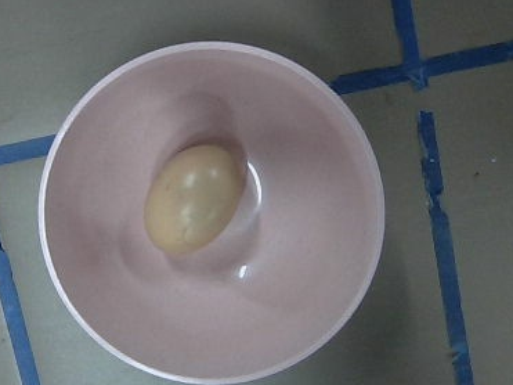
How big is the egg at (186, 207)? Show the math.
Actual size ~ 5.8 cm
Opposite edges: (159, 249), (225, 150)
Apparent size = sqrt((225 - 159)**2 + (249 - 150)**2) = 119 px
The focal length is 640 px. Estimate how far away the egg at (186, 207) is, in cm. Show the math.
Distance = focal length * actual size / apparent size = 640 * 5.8 / 119 = 31.2 cm
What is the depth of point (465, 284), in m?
0.352
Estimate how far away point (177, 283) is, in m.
0.338
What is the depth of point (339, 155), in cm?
28.8
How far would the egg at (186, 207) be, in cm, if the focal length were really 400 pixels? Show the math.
Distance = focal length * actual size / apparent size = 400 * 5.8 / 119 = 19.5 cm
